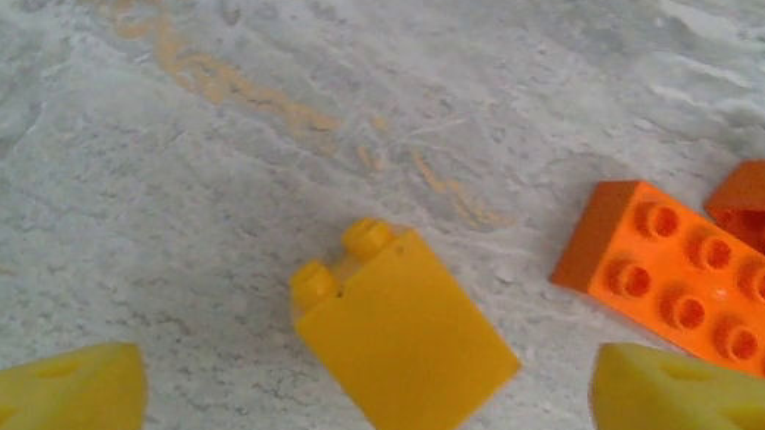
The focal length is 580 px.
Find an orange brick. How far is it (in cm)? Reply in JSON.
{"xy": [643, 254], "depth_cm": 13.9}
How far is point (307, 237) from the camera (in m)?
0.146
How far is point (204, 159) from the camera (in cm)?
14.4
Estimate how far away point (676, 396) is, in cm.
7.0
